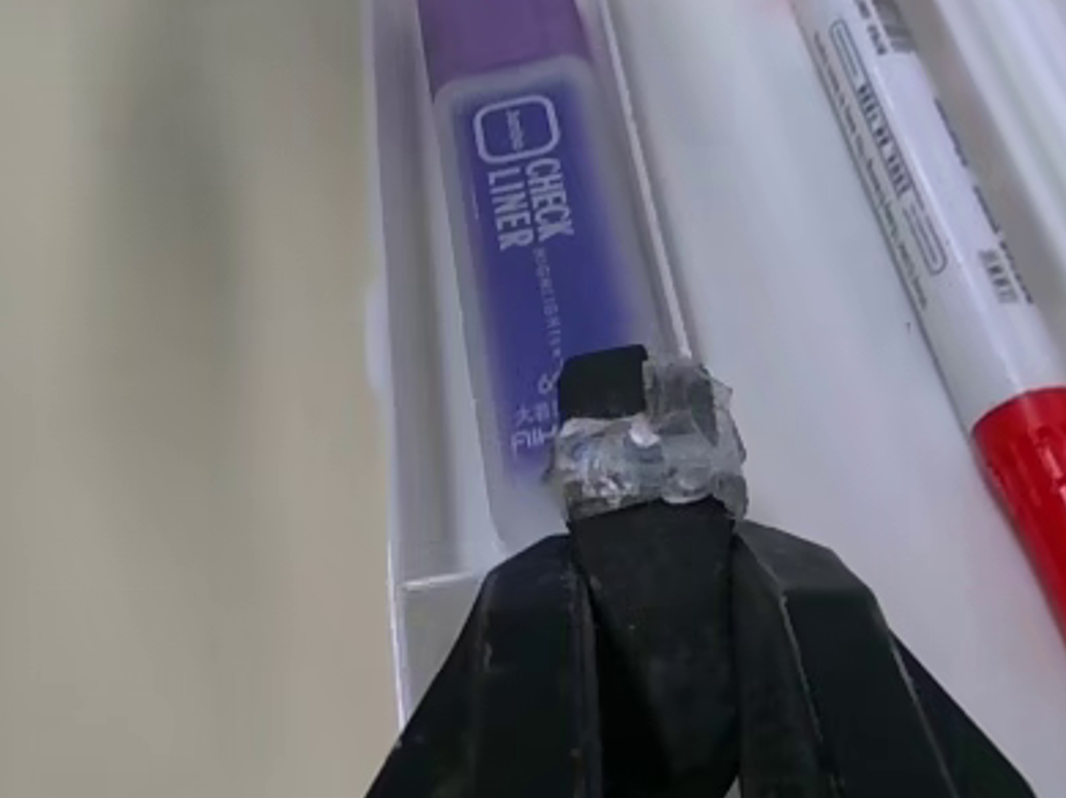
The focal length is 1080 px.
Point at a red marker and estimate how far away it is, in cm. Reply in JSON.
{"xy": [958, 263], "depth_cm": 14.6}
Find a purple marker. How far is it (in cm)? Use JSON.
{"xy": [537, 181], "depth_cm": 14.7}
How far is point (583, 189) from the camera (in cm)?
14.6
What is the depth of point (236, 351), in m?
0.190
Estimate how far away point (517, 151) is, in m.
0.150
